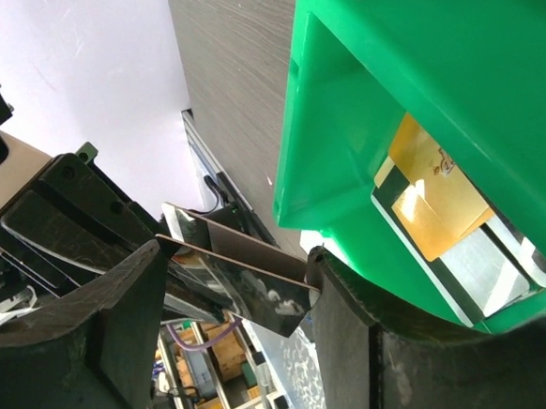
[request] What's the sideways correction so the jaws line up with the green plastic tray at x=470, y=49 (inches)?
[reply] right by 2.3 in
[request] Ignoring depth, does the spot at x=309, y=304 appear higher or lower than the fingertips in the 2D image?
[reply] lower
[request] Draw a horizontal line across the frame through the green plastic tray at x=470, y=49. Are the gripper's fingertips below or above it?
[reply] below
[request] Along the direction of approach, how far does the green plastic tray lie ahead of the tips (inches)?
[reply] 0.4 in
